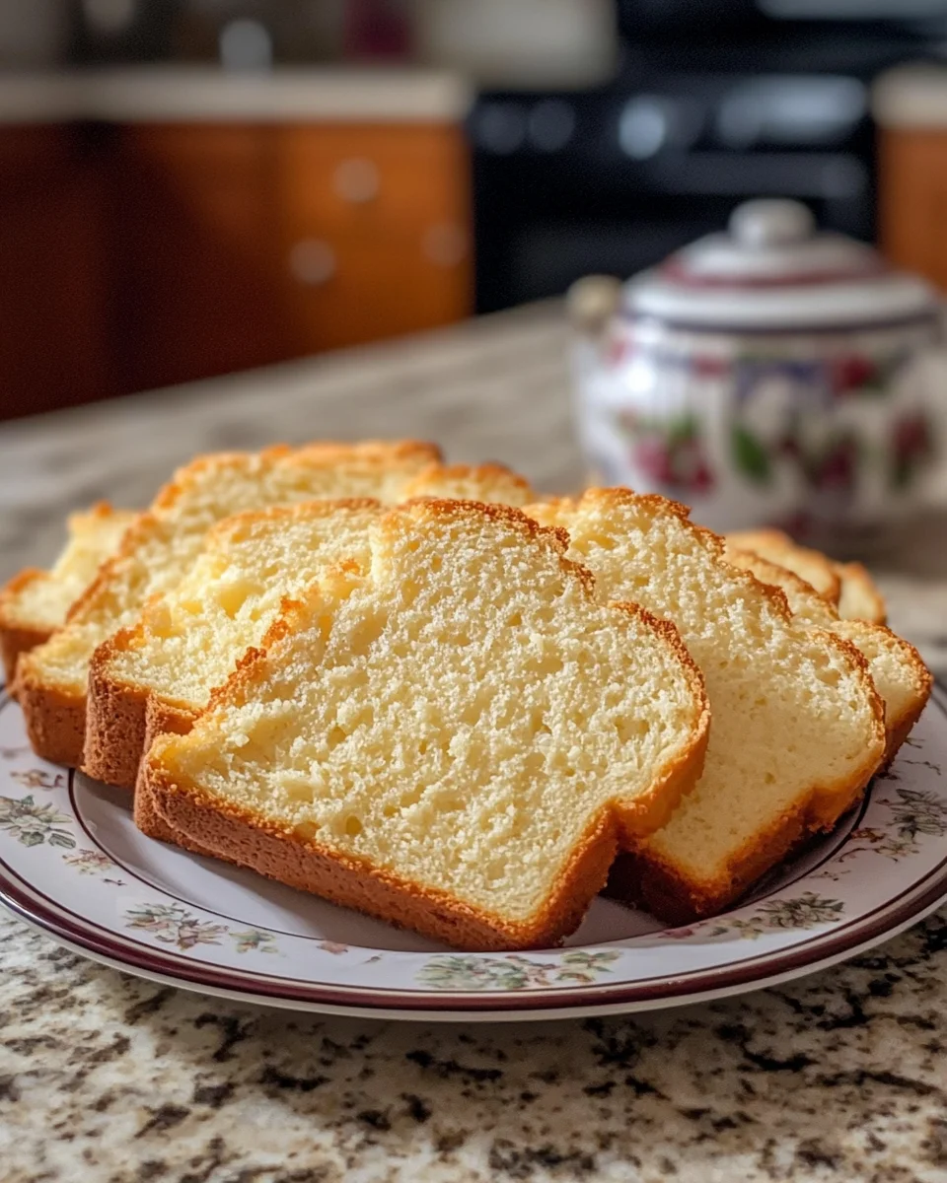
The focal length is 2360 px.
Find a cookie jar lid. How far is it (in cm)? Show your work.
Position in the image: (777, 278)
Edge pixels: (633, 278), (931, 290)
Apparent size = √((931 - 633)² + (290 - 278)²) = 298 px
Actual size ≈ 10.3 cm
Depth = focal length · actual size / apparent size = 2360 · 10.3 / 298 = 81.6 cm
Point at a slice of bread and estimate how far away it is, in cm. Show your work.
Position in the image: (445, 732)
Edge pixels: (152, 789), (700, 685)
Apparent size = √((700 - 152)² + (789 - 685)²) = 558 px
Actual size ≈ 12.7 cm
Depth = focal length · actual size / apparent size = 2360 · 12.7 / 558 = 53.7 cm
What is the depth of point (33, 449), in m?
0.966
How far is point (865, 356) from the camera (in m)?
0.799
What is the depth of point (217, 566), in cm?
59.0
